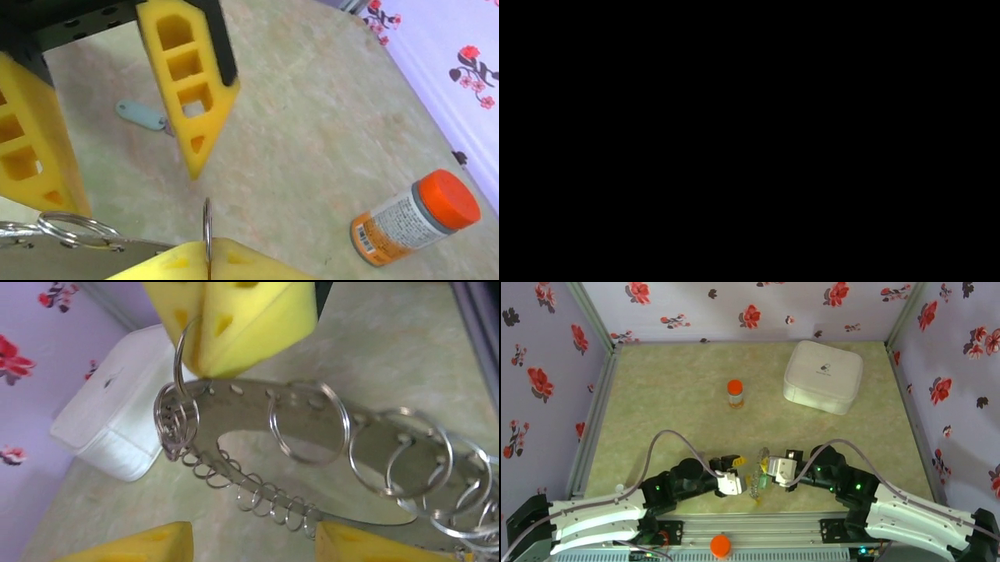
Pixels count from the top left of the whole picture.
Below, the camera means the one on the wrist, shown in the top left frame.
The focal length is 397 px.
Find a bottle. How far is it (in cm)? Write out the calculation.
Pixel: (411, 217)
Edges: (355, 248), (468, 190)
Size in pixels = √((468 − 355)² + (248 − 190)²) = 127 px
True size ≈ 11.7 cm
Distance from the camera = focal length × true size / size in pixels = 397 × 11.7 / 127 = 36.6 cm
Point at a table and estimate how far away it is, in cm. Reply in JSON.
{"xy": [300, 117], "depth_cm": 49.8}
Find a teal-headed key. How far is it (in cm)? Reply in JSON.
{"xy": [139, 115], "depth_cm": 37.5}
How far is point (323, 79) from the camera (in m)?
0.590
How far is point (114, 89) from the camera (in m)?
0.381
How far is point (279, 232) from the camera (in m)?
0.365
